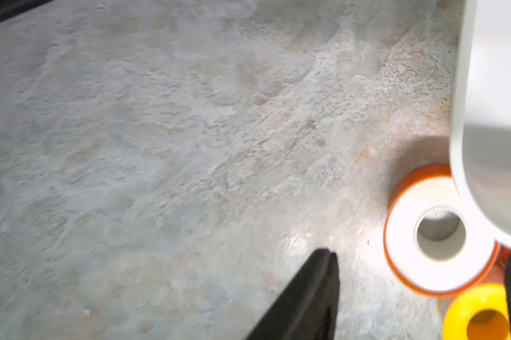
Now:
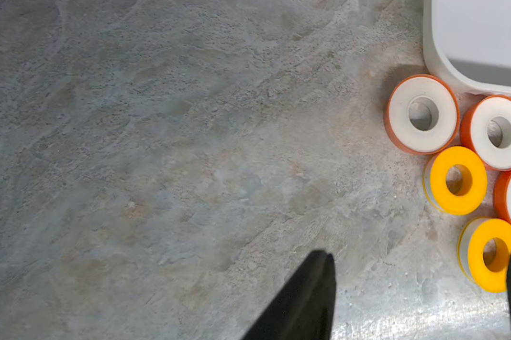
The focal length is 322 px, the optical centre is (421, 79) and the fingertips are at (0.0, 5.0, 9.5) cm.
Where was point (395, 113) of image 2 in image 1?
[396, 236]
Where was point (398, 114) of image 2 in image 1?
[401, 238]
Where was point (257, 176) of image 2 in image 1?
[221, 287]
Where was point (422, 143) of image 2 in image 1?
[433, 282]
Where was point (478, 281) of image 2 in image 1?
out of view
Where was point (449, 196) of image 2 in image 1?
out of view
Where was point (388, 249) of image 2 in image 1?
out of view
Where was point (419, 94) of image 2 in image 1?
[436, 205]
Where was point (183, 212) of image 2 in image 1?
[142, 323]
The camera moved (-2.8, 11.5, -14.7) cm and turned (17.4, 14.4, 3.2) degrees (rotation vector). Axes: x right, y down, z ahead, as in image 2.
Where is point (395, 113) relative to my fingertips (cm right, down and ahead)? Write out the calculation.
Match in image 1: (396, 236)
Lens distortion: small
With the camera's turn undone = (396, 236) rotated by (-17.4, -14.4, -3.2) degrees = (308, 403)
Parallax in y = 403 - 113 = 290 px
Pixels from centre = 403 - 79 = 324 px
Depth = (focal length × move down - pixels from centre × move ahead) / parallax = (322 × 11.5 - 324 × (-14.7)) / 290 = (3703 - (-4762.8)) / 290 = 8465.8 / 290 = 29.2 cm
Right of the camera ≈ -2.4 cm
Down from the camera ≈ 2.9 cm
Offset = (right, down, depth) - fingertips = (-2.4, 2.9, 29.2) - (0.0, 5.0, 9.5) = (-2.4, -2.1, 19.7) cm
If I closed now, would that point be between the fingertips? no
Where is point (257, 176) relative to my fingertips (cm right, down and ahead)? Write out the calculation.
Match in image 1: (221, 287)
Lens distortion: small
With the camera's turn undone = (221, 287) rotated by (-17.4, -14.4, -3.2) degrees = (-11, 595)
Parallax in y = 595 - 176 = 419 px
Pixels from centre = 595 - 79 = 516 px
Depth = (focal length × move down - pixels from centre × move ahead) / parallax = (322 × 11.5 - 516 × (-14.7)) / 419 = (3703 - (-7585.2)) / 419 = 11288.2 / 419 = 26.9 cm
Right of the camera ≈ -13.7 cm
Down from the camera ≈ 7.6 cm
Offset = (right, down, depth) - fingertips = (-13.7, 7.6, 26.9) - (0.0, 5.0, 9.5) = (-13.7, 2.6, 17.4) cm
If I closed now, would that point be between the fingertips? no
